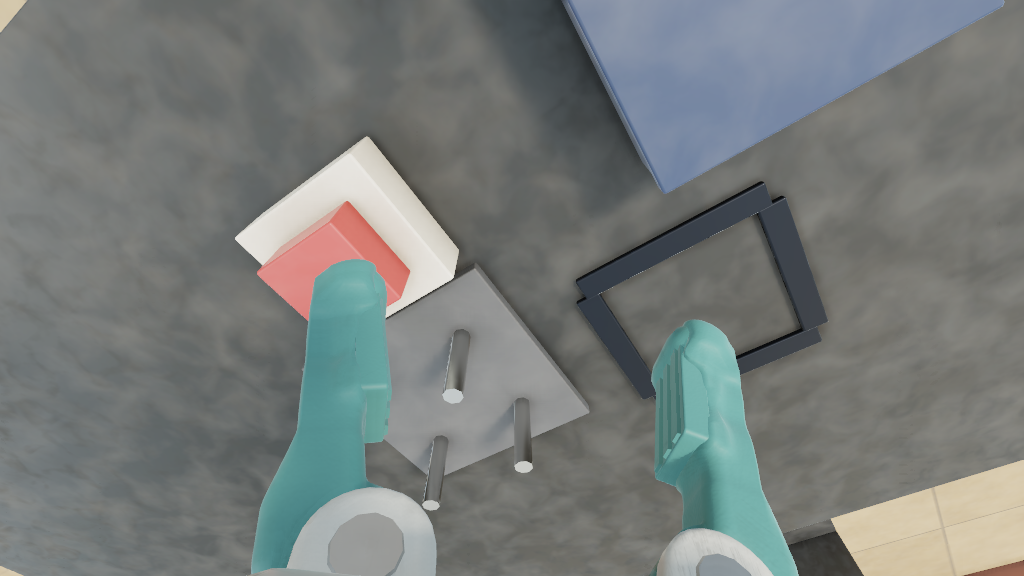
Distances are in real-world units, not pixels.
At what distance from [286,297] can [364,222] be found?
0.070 m

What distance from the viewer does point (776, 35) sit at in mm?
238

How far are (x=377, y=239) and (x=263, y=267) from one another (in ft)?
0.237

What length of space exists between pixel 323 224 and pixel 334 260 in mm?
23

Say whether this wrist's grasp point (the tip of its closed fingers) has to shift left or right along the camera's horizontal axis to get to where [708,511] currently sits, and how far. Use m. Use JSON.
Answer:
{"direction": "right", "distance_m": 0.030}

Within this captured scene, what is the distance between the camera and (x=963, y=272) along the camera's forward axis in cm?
38.8

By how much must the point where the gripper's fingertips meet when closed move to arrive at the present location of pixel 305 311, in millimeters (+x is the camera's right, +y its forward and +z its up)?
(-142, 184, -6)

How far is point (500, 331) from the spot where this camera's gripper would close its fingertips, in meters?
0.283

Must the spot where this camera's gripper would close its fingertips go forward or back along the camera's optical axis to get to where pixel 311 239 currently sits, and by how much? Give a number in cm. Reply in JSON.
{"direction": "forward", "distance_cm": 15.6}

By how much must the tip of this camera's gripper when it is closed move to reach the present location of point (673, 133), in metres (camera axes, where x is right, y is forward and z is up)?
(0.089, 0.141, 0.098)

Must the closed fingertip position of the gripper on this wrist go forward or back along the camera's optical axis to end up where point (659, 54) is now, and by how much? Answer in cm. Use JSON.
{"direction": "forward", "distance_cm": 12.0}

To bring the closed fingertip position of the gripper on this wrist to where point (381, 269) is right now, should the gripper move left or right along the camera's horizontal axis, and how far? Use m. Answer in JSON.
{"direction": "left", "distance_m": 0.089}

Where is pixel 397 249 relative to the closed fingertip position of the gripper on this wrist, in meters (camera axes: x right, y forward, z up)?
(-0.085, 0.201, 0.036)

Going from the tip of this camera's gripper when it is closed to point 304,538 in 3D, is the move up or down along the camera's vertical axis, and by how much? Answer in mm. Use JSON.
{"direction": "down", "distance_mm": 22}

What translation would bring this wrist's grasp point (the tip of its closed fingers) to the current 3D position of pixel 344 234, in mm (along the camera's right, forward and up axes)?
(-106, 157, 42)

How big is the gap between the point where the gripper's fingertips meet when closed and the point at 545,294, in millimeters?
276

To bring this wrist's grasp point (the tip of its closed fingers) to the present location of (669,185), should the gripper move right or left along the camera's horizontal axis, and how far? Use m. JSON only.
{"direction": "right", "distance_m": 0.092}

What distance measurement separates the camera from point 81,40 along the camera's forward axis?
0.293m

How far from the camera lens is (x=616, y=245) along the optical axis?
1.223 feet

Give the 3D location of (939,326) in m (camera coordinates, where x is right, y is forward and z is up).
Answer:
(0.390, 0.418, -0.035)
